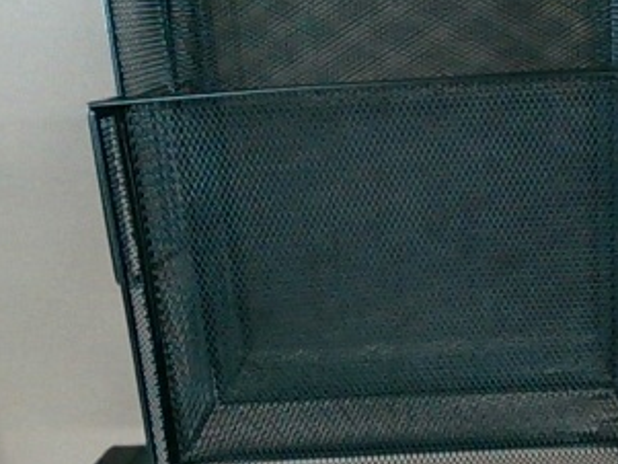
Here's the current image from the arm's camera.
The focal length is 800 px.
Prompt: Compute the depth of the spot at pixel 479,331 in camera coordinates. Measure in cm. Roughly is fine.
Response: 51

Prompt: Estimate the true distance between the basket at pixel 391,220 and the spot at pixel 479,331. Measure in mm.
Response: 94

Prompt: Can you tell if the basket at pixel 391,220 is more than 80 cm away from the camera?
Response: No

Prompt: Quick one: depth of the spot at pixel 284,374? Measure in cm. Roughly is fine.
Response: 54

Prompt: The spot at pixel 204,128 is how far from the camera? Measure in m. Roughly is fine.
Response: 0.48

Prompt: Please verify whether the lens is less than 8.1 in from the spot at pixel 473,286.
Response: No

